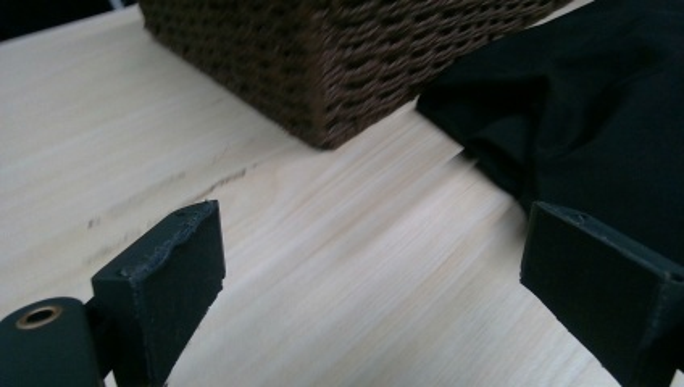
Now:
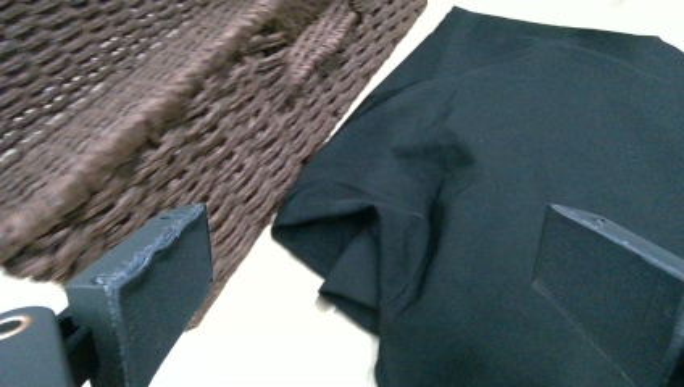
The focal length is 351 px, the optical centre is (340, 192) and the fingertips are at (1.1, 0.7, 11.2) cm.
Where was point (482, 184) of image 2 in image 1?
[671, 72]
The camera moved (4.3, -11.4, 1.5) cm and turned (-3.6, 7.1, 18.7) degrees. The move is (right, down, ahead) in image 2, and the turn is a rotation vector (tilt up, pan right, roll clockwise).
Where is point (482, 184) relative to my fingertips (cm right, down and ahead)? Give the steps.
Same point in image 1: (671, 72)
Lens distortion: small
With the camera's turn undone = (671, 72) rotated by (3.6, -7.1, -18.7) degrees = (553, -28)
Disparity in y = -28 - 184 = -212 px
Pixels from centre = -28 - 192 = -220 px
Depth = (focal length * move down - pixels from centre * move ahead) / disparity = (351 * (-11.4) - (-220) * 1.5) / (-212) = (-4001.4 - (-330)) / (-212) = -3671.4 / (-212) = 17.3 cm
Right of the camera = (x - centre x) * depth / focal length = (482 - 340) * 17.3 / 351 = 7.0 cm
Down from the camera = (y - centre y) * depth / focal length = (184 - 192) * 17.3 / 351 = -0.4 cm
From the fingertips = (right, down, depth) - fingertips = (7.0, -0.4, 17.3) - (1.1, 0.7, 11.2) = (5.9, -1.1, 6.1) cm
Would closing now pinch that exact spot? no
